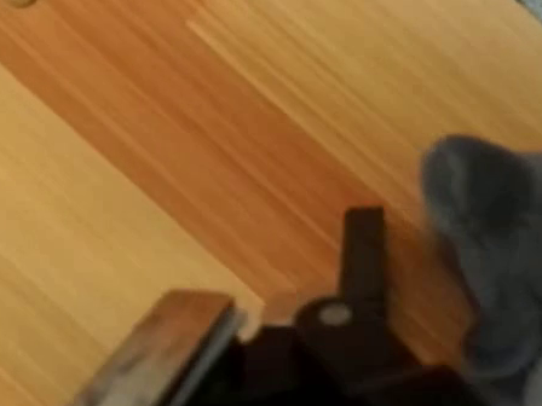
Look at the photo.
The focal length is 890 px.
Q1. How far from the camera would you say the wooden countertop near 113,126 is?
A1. 181 mm

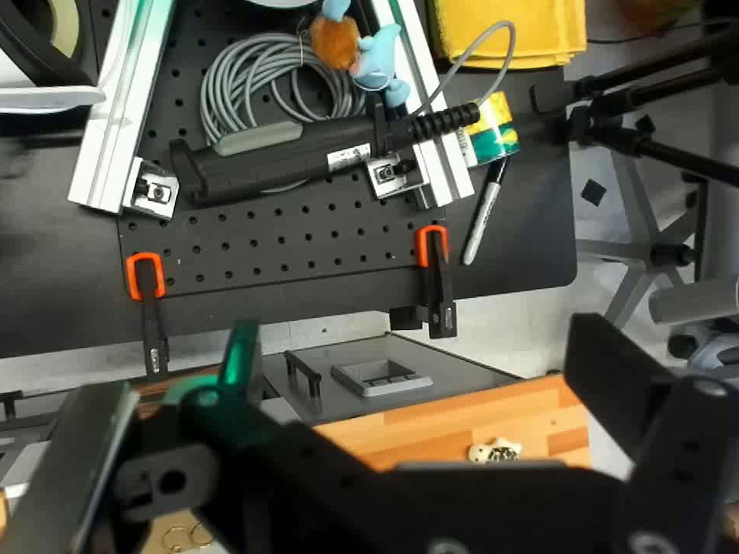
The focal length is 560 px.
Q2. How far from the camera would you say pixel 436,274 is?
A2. 574 mm

